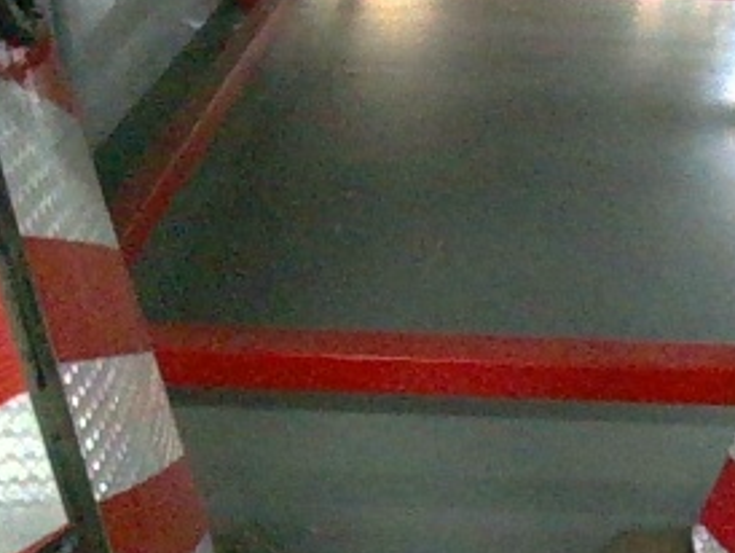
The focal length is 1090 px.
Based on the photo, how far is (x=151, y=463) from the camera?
59.1 centimetres

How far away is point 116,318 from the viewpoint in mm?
563

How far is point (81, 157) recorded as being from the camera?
534 mm

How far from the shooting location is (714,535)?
2.317 ft

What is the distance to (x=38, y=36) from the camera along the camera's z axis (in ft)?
1.607

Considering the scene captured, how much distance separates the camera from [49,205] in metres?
0.491

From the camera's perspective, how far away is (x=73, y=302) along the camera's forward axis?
510mm

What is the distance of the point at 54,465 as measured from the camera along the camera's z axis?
485 mm

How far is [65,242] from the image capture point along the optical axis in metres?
0.505
